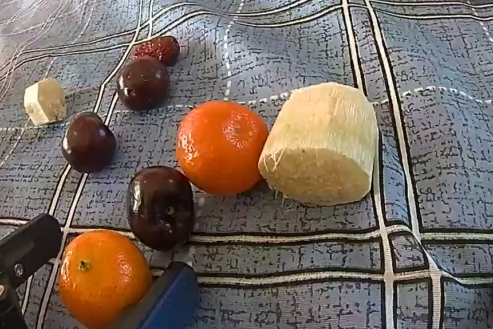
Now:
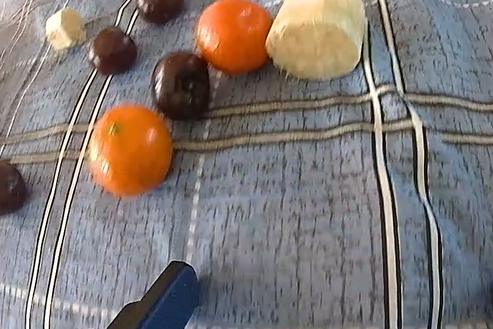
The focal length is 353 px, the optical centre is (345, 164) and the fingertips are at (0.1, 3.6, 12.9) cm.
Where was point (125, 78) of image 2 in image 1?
[103, 176]
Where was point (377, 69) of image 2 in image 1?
[389, 200]
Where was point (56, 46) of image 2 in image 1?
[34, 120]
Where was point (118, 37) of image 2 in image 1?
[95, 129]
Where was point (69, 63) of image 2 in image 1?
[47, 142]
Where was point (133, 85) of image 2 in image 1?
[110, 187]
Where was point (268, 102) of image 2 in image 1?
[261, 233]
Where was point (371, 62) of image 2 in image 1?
[383, 191]
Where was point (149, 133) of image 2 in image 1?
[123, 274]
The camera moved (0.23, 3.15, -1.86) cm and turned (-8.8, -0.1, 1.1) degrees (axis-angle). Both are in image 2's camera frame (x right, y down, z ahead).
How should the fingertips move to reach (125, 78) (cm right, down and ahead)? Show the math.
Same point in image 1: (103, 176)
Lens distortion: too large to triangulate
Depth ≈ 15.5 cm
Right of the camera ≈ -11.5 cm
Down from the camera ≈ -4.5 cm
Offset = (right, down, depth) - fingertips = (-11.5, -4.5, 15.5) - (0.1, 3.6, 12.9) = (-11.6, -8.1, 2.6) cm
Would closing now pinch that exact spot? no
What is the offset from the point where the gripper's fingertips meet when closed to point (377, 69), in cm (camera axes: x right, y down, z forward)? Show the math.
Same point in image 1: (389, 200)
Lens distortion: small
Corrected for the turn = (389, 200) rotated by (8.8, 0.1, -1.1) degrees = (390, 145)
Disparity in y = 145 - 69 = 76 px
Pixels from centre = 145 - 164 = -19 px
Depth = (focal length · move down - pixels from centre · move ahead) / disparity = (353 · 3.15 - (-19) · (-1.86)) / 76 = (1111.95 - 35.34) / 76 = 1076.61 / 76 = 14.2 cm
Right of the camera = (x - centre x) · depth / focal length = (377 - 345) · 14.2 / 353 = 1.3 cm
Down from the camera = (y - centre y) · depth / focal length = (69 - 164) · 14.2 / 353 = -3.8 cm
Offset = (right, down, depth) - fingertips = (1.3, -3.8, 14.2) - (0.1, 3.6, 12.9) = (1.2, -7.4, 1.3) cm
Would closing now pinch that exact spot? no
